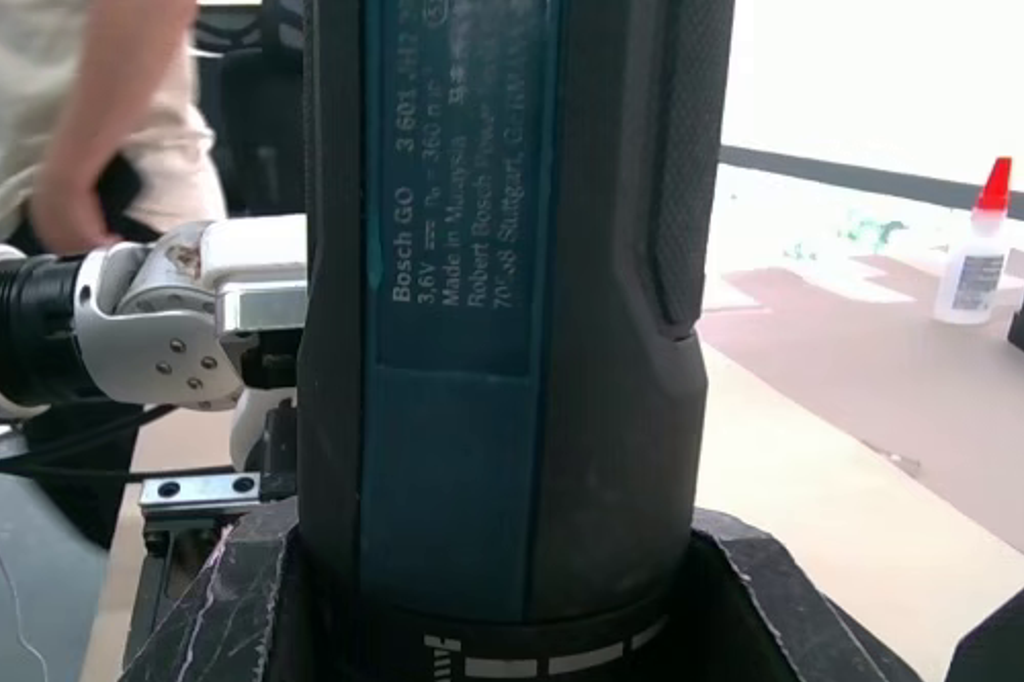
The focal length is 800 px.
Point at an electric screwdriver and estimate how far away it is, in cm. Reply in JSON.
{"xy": [519, 125], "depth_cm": 6.0}
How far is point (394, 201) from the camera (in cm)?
6.2
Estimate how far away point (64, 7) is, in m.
0.856
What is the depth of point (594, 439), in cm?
6.5
